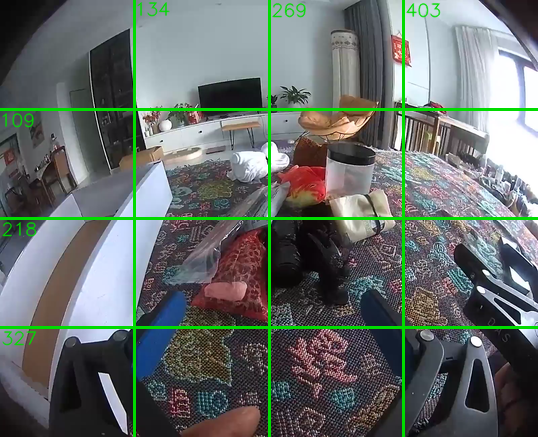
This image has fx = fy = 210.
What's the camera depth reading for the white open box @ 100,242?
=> 0.181 meters
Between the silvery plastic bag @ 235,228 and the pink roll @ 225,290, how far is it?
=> 0.089 meters
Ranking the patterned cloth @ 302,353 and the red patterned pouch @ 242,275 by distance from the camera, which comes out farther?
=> the red patterned pouch
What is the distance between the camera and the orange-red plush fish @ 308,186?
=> 0.317 meters
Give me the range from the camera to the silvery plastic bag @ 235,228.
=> 0.269 meters
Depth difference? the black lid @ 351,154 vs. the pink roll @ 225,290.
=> 0.083 meters
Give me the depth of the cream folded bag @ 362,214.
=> 0.308 meters
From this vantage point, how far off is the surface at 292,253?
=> 0.248 meters
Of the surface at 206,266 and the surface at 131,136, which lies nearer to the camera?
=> the surface at 206,266
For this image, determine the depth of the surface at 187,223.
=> 0.378 meters
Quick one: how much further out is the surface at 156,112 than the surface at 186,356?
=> 2.171 meters
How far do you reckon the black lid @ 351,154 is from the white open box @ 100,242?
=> 0.367 meters
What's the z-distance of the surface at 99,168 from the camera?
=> 2.582 meters
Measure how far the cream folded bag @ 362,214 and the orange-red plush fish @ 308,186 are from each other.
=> 0.096 meters
